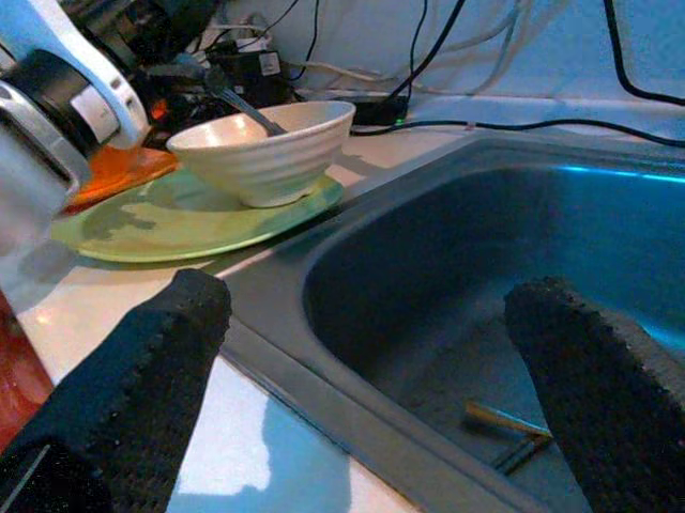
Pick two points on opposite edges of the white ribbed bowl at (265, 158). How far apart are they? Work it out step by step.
Physical size ≈ 12.0 cm
Endpoints: (193, 173), (343, 142)
Size in pixels = √((343 - 193)² + (173 - 142)²) = 153 px
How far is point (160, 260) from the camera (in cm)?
29.4
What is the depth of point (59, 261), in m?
0.34
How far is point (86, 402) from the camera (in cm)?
5.8
